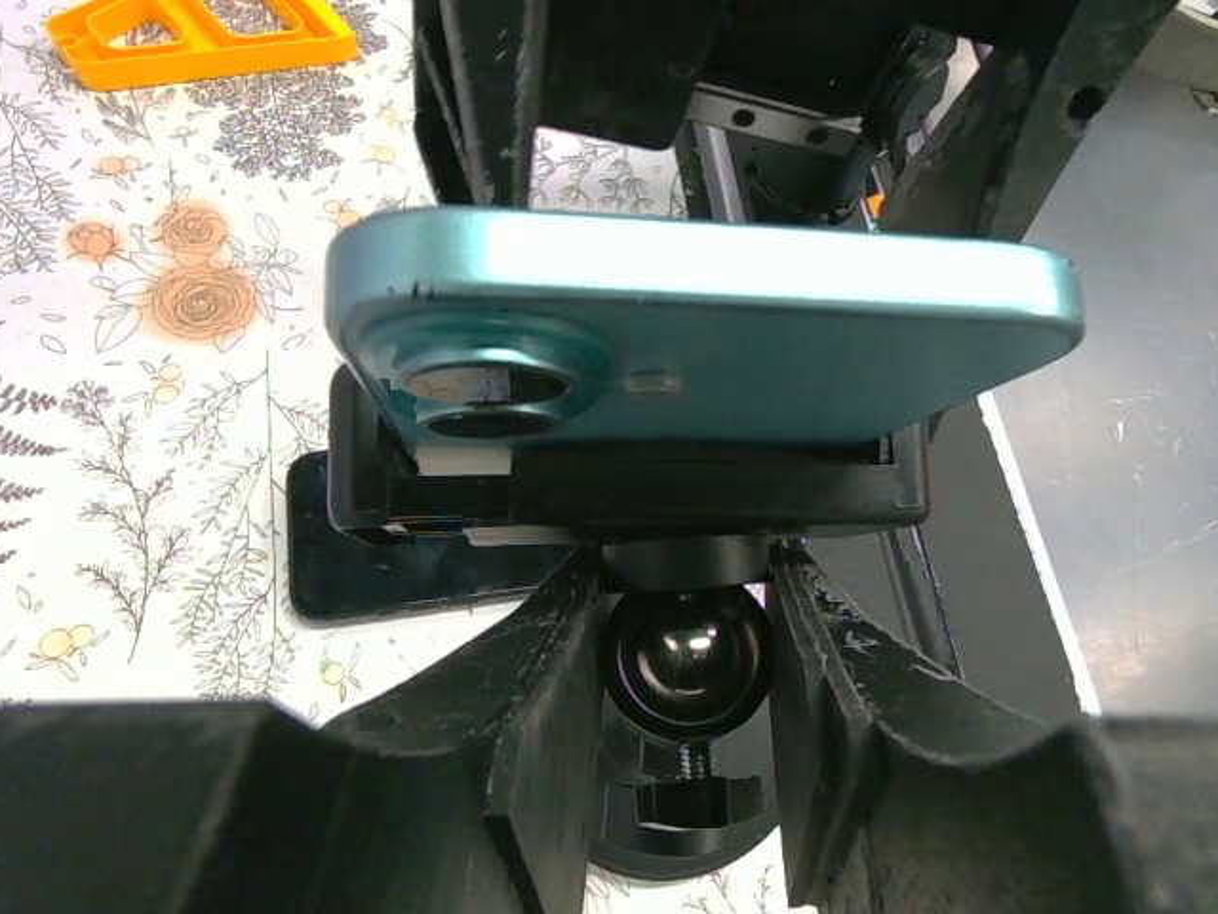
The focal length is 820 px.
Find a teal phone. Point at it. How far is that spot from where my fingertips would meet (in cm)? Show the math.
Where the fingertips would meet: at (697, 569), depth ≈ 14.9 cm
Teal phone: at (541, 328), depth ≈ 7.4 cm
Forward = object depth − fingertip depth = 7.4 − 14.9 = -7.5 cm
Right of the fingertips ≈ -1.3 cm
Down from the fingertips ≈ -3.1 cm
Distance = √(forward² + right² + down²) = √((-7.5)² + (-1.3)² + (-3.1)²) = 8.2 cm
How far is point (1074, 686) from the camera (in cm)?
37.7
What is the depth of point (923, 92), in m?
0.373
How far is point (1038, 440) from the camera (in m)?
0.438
